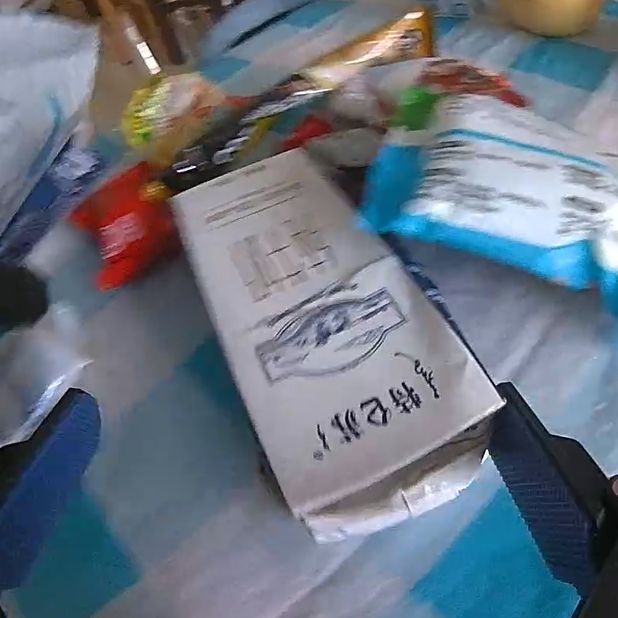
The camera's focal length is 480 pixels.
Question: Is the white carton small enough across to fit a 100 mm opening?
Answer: yes

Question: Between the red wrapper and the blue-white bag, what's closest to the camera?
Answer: blue-white bag

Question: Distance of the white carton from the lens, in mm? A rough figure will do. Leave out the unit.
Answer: 119

